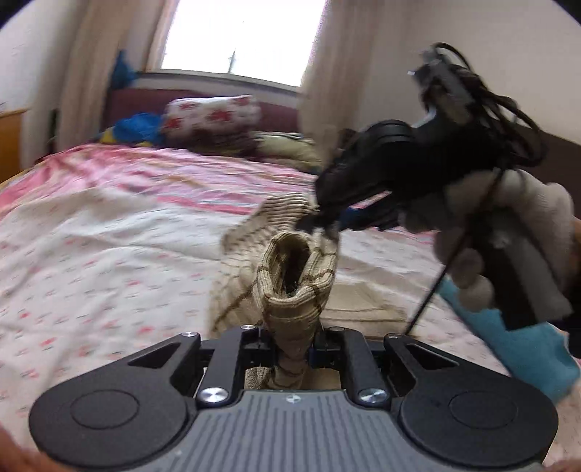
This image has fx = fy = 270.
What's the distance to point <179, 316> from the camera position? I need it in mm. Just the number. 275
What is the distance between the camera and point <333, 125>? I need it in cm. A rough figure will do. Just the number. 200
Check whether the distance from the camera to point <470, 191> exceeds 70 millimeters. yes
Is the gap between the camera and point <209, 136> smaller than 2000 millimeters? yes
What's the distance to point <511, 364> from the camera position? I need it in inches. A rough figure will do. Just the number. 11
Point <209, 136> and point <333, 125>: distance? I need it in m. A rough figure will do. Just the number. 1.05
